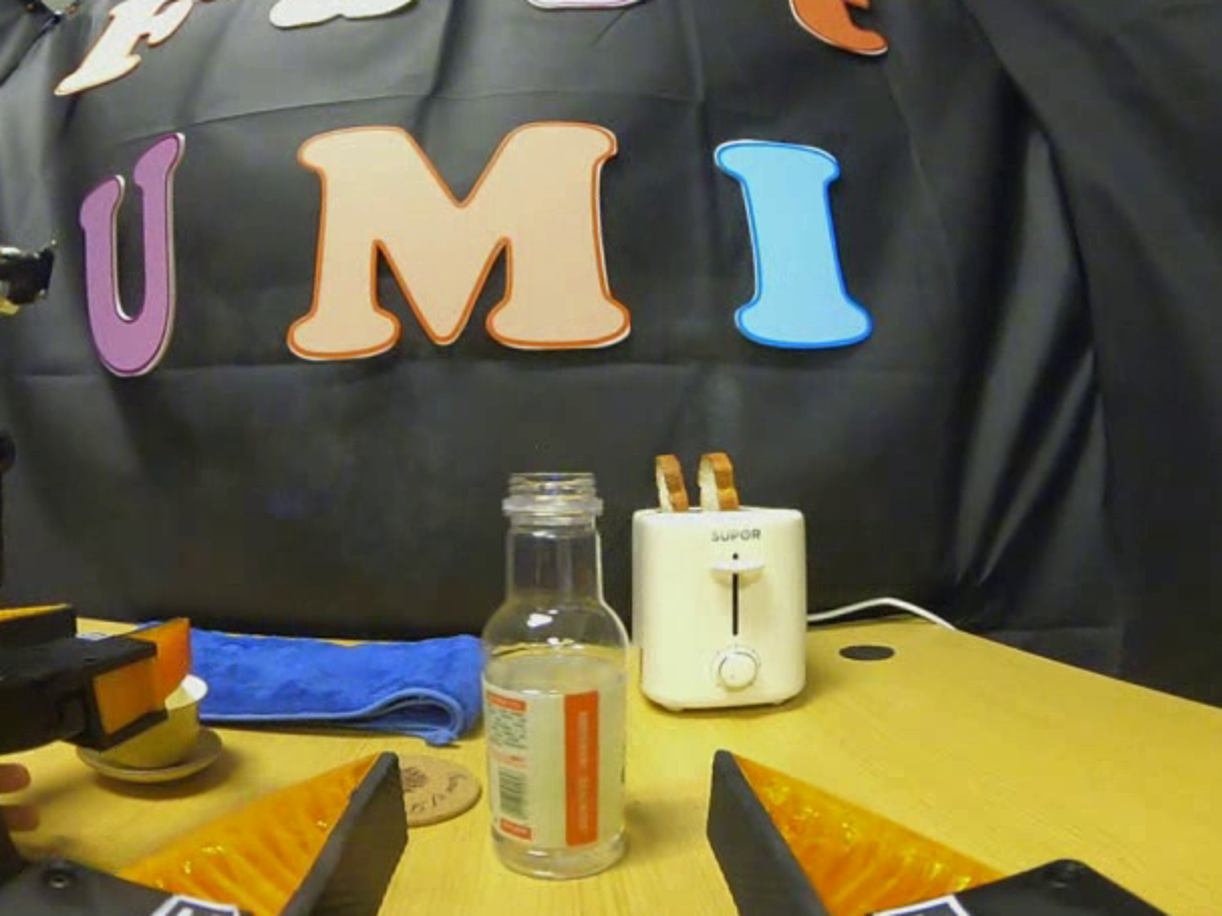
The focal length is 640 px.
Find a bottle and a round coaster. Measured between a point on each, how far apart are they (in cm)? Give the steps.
Bottle: pixel (554, 693), depth ≈ 25.4 cm
Round coaster: pixel (439, 790), depth ≈ 36.5 cm
Difference in the image plane ≈ 14.5 cm
Depth difference = 36.5 − 25.4 = 11.1 cm
Total distance = √(difference in the image plane² + depth difference²) = √(14.5² + 11.1²) = 18.3 cm
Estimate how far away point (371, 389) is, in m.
0.712
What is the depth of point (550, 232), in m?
0.698
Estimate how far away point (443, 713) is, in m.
0.468
